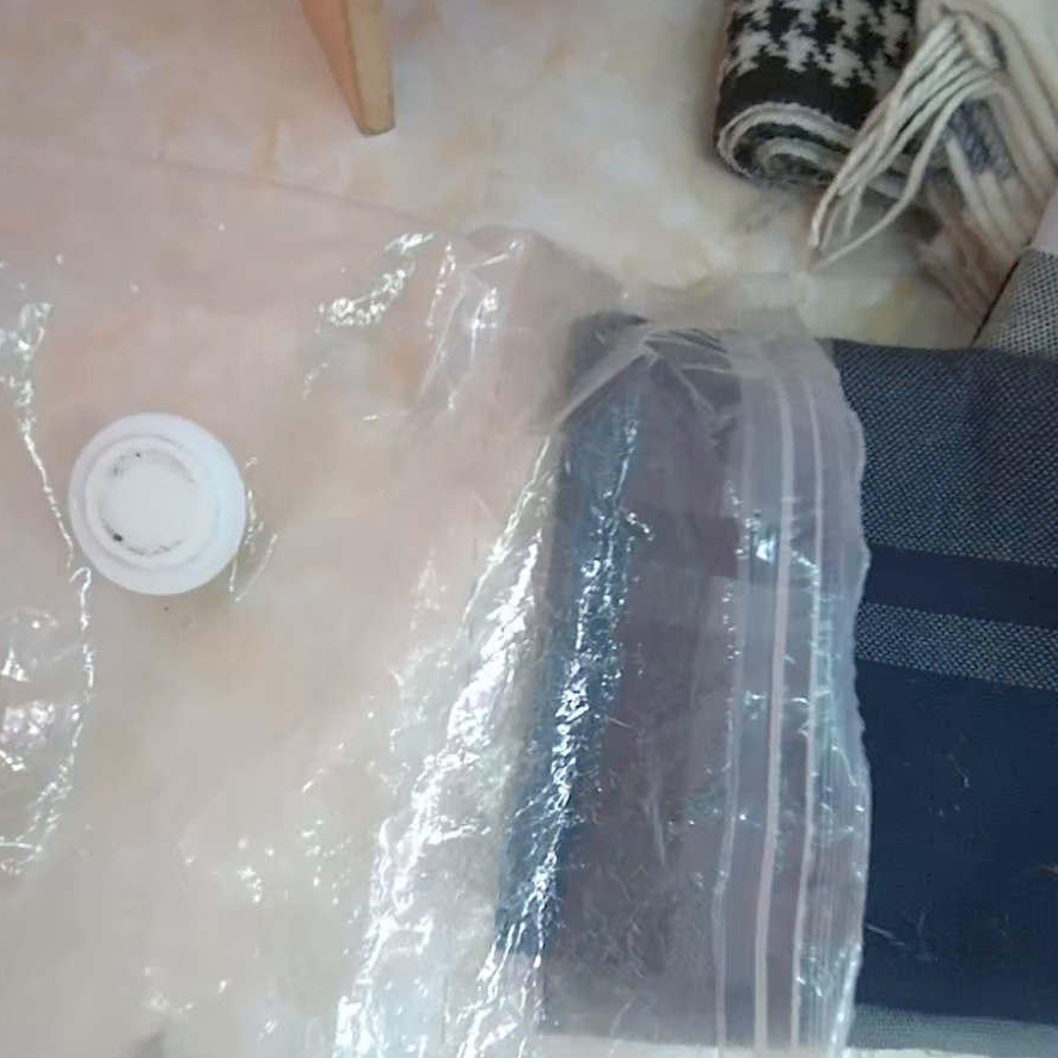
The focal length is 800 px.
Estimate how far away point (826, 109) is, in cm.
30.6
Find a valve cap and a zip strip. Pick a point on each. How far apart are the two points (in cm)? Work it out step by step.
Valve cap: pixel (157, 516), depth ≈ 27.0 cm
Zip strip: pixel (789, 689), depth ≈ 19.0 cm
Difference in the image plane ≈ 20.0 cm
Depth difference = 27.0 − 19.0 = 8.0 cm
Straight-line distance = √(difference in the image plane² + depth difference²) = √(20.0² + 8.0²) = 21.5 cm
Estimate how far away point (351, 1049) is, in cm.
26.8
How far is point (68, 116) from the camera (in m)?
0.31
